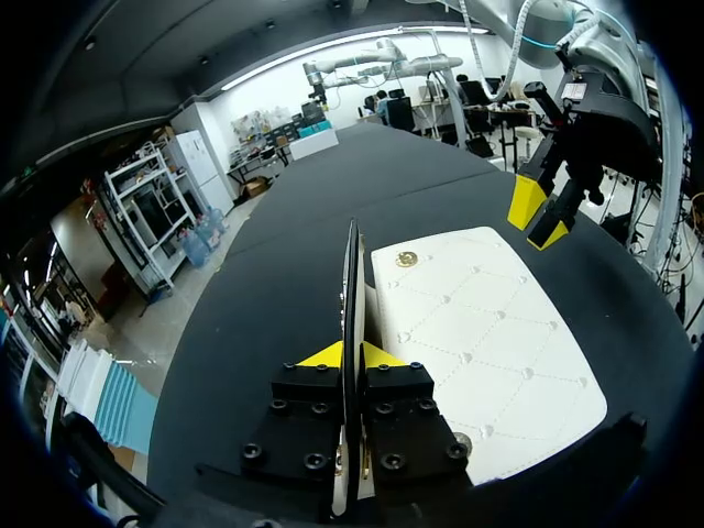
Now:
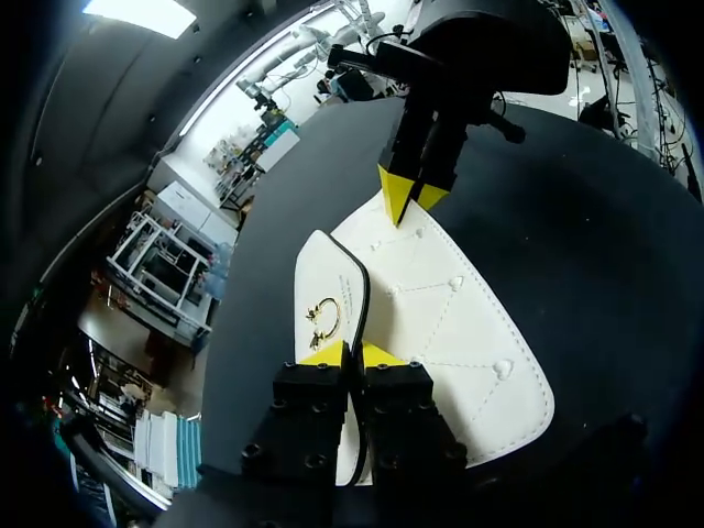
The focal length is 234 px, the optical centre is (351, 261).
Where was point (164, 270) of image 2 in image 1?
[152, 209]
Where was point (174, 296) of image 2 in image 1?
[151, 239]
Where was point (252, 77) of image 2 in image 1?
[322, 65]
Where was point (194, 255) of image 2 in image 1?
[185, 208]
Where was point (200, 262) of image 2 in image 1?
[188, 218]
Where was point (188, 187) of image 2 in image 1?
[207, 141]
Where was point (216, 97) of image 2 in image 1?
[271, 68]
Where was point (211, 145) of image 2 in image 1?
[245, 112]
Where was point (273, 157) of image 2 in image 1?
[306, 149]
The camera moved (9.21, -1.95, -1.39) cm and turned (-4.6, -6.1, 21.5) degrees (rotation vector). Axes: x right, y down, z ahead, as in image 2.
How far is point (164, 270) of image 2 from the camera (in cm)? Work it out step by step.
Match in image 1: (152, 209)
Lens distortion: too large to triangulate
Depth ≈ 281.1 cm
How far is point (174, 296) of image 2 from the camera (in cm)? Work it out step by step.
Match in image 1: (151, 239)
Lens distortion: too large to triangulate
Depth ≈ 263.8 cm
